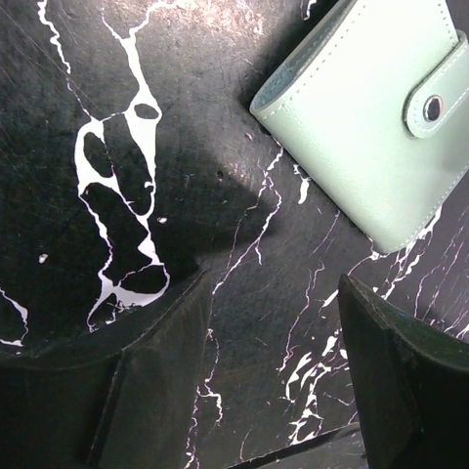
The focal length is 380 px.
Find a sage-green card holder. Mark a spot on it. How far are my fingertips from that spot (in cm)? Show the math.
Where the fingertips would meet: pixel (273, 284), depth ~ 14.9 cm
Sage-green card holder: pixel (373, 105), depth ~ 13.4 cm
Forward = object depth - fingertip depth = 13.4 - 14.9 = -1.5 cm
Right of the fingertips ~ 3.5 cm
Down from the fingertips ~ -6.5 cm
Distance = sqrt(forward**2 + right**2 + down**2) = sqrt((-1.5)**2 + 3.5**2 + (-6.5)**2) = 7.5 cm
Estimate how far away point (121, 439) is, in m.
0.067
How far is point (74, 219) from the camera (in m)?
0.121
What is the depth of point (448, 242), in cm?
24.2
